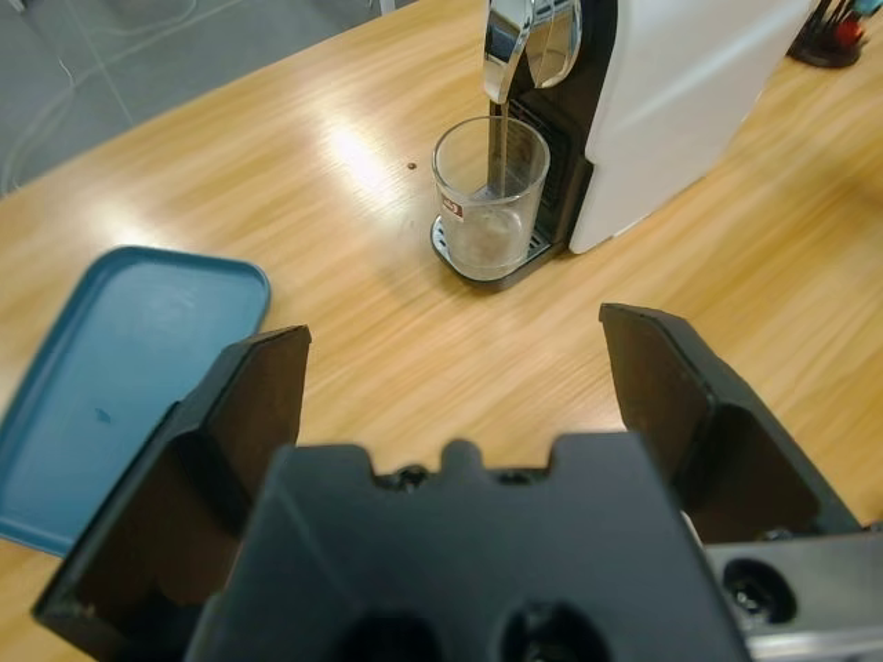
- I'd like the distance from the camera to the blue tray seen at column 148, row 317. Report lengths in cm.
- The camera is separated from the blue tray seen at column 148, row 317 by 33.9 cm.
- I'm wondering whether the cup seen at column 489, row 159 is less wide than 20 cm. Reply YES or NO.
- YES
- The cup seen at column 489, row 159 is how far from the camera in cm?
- Measured from the camera, the cup seen at column 489, row 159 is 28.7 cm away.
